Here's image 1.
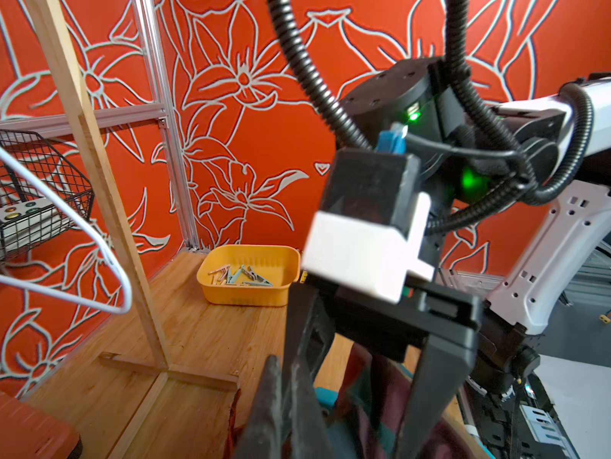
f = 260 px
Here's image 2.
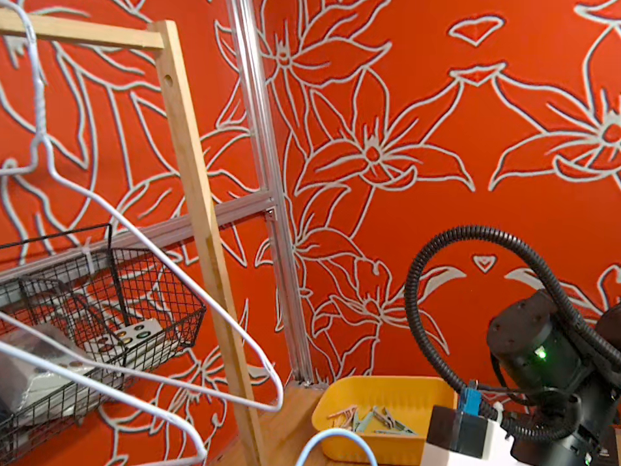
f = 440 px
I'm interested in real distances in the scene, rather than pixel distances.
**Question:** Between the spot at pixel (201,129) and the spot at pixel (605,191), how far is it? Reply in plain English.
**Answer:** A straight line from the spot at pixel (605,191) to the spot at pixel (201,129) would be 66.1 cm long.

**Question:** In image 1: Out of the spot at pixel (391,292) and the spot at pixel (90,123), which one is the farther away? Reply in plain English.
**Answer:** Of the two, the spot at pixel (391,292) and the spot at pixel (90,123), the farther is the spot at pixel (90,123).

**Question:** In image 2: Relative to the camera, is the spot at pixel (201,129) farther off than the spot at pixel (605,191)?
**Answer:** Yes

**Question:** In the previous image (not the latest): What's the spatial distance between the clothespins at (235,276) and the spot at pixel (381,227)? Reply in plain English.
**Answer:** Straight-line distance, the clothespins at (235,276) to the spot at pixel (381,227): 65.1 cm.

